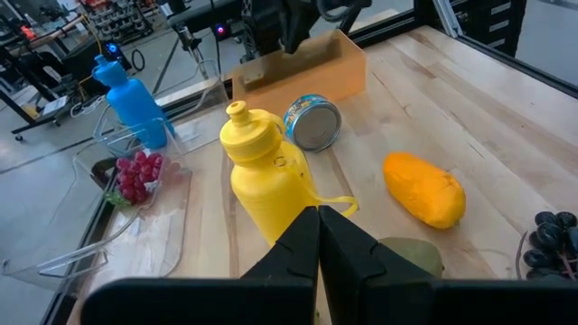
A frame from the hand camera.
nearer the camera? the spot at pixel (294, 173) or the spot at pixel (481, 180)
The spot at pixel (294, 173)
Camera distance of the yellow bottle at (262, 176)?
Roughly 0.246 m
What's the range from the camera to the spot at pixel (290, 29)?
Roughly 0.406 m
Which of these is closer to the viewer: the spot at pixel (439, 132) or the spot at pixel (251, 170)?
The spot at pixel (251, 170)
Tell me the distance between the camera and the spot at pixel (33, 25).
Roughly 3.750 m
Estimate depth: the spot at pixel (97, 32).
Roughly 4.576 m
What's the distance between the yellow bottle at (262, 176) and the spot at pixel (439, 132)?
Roughly 0.295 m
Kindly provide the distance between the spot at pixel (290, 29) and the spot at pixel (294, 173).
Roughly 0.253 m
